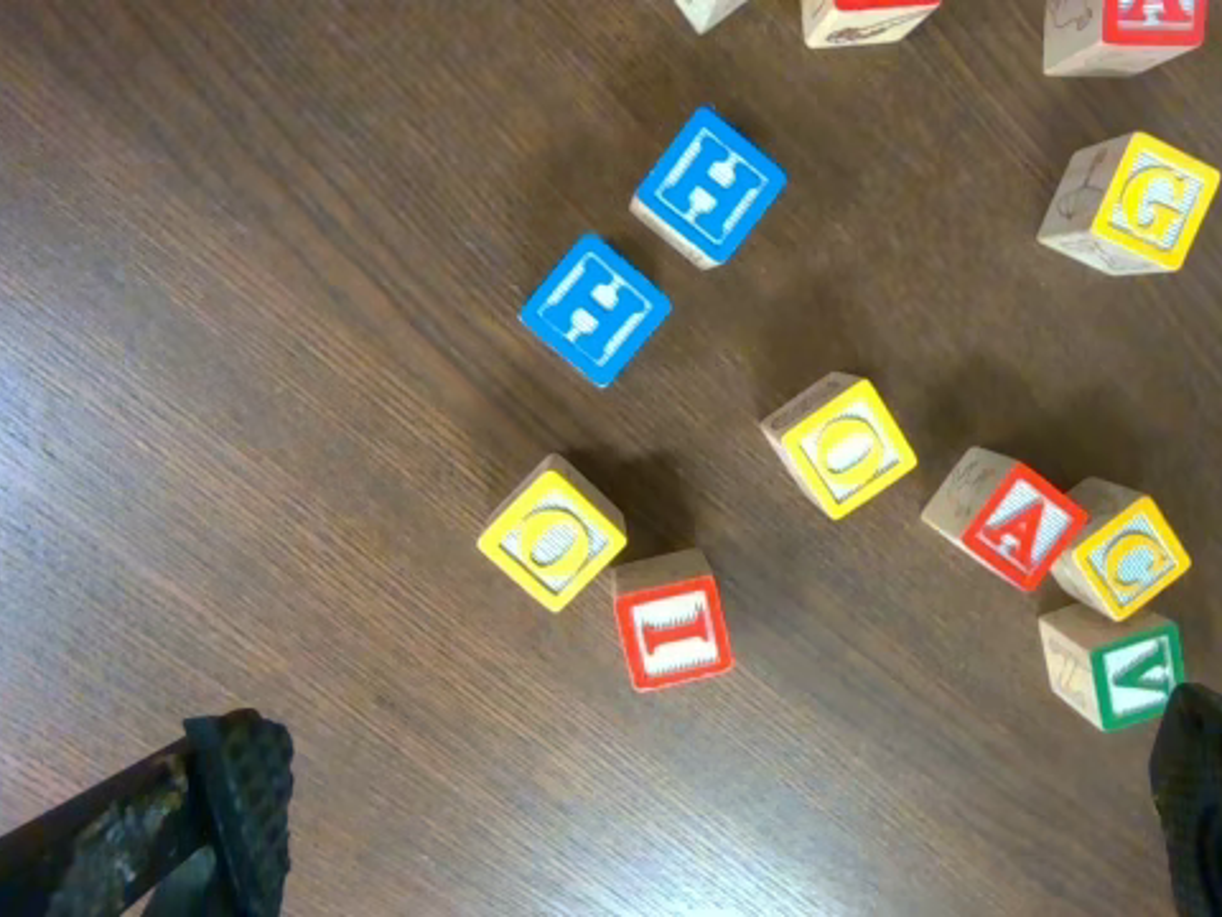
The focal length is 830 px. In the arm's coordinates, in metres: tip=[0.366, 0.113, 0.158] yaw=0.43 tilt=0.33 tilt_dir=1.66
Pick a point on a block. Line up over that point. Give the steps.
Block: at (556, 533)
Where the gripper would land: (631, 492)
Error right in the image ~ -0.021 m
Error up in the image ~ -0.006 m
Image right, in the arm's axes = (cos(yaw), sin(yaw)) = (cos(0.43), sin(0.43)) = (0.909, 0.417)
Image up, in the arm's axes = (-sin(yaw), cos(yaw)) = (-0.417, 0.909)
Move = error right * image right + error up * image up = -0.021 * (0.909, 0.417) + (-0.006) * (-0.417, 0.909) = (-0.017, -0.014) m
Target = tip + move = (0.366, 0.113) + (-0.017, -0.014) = (0.349, 0.099) m
Distance to move = sqrt((-0.017)**2 + (-0.014)**2) = 0.022 m
Already lined up (within 0.02 m)? 0.022 >= 0.02, so no
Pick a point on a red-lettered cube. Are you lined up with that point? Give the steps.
Red-lettered cube: at (670, 607)
Where the gripper would land: (631, 492)
Error right in the image ~ 0.010 m
Error up in the image ~ -0.028 m
Image right, in the arm's axes = (cos(yaw), sin(yaw)) = (cos(0.43), sin(0.43)) = (0.909, 0.417)
Image up, in the arm's axes = (-sin(yaw), cos(yaw)) = (-0.417, 0.909)
Move = error right * image right + error up * image up = 0.010 * (0.909, 0.417) + (-0.028) * (-0.417, 0.909) = (0.021, -0.021) m
Target = tip + move = (0.366, 0.113) + (0.021, -0.021) = (0.387, 0.092) m
Distance to move = sqrt(0.021**2 + (-0.021)**2) = 0.030 m
Lined up (within 0.02 m)? 0.030 >= 0.02, so no
